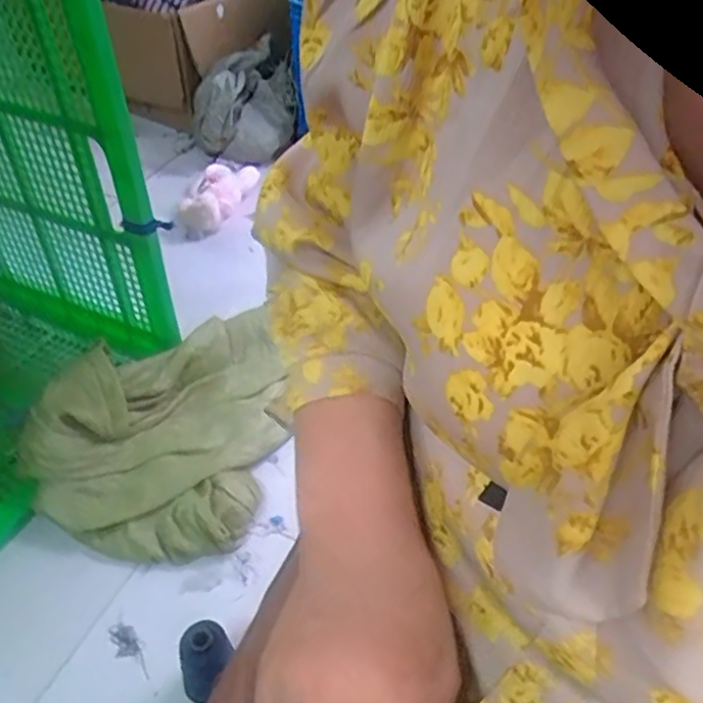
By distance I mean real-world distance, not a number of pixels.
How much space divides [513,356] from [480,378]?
0.015 m

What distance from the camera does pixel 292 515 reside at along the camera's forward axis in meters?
0.963

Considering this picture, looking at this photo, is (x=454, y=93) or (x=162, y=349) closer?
(x=454, y=93)

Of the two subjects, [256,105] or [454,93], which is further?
[256,105]

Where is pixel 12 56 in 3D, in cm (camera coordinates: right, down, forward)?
(-44.4, -38.6, 86.9)

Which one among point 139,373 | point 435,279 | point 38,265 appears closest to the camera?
point 435,279

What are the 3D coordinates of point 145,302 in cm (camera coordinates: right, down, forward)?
(-33.8, -8.0, 109.0)

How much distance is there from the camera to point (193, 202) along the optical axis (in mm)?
1406

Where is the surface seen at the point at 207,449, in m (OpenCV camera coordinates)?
(-0.219, 0.149, 1.010)

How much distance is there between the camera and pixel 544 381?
22.4 centimetres

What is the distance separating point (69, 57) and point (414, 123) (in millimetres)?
731

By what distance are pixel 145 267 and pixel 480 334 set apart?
0.892 meters

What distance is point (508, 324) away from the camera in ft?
0.751

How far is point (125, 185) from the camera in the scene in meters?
0.965

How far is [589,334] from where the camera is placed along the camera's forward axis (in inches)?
8.59

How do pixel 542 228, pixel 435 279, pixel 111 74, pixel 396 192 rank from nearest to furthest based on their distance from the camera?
pixel 542 228 < pixel 435 279 < pixel 396 192 < pixel 111 74

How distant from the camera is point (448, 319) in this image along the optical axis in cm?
24.7

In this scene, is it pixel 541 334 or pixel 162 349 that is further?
pixel 162 349

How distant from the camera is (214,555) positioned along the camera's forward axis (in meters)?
0.910

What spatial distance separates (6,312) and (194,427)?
0.496m

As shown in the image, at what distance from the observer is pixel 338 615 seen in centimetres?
25.5

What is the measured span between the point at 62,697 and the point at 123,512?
22.6 cm

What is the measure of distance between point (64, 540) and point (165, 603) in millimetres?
170
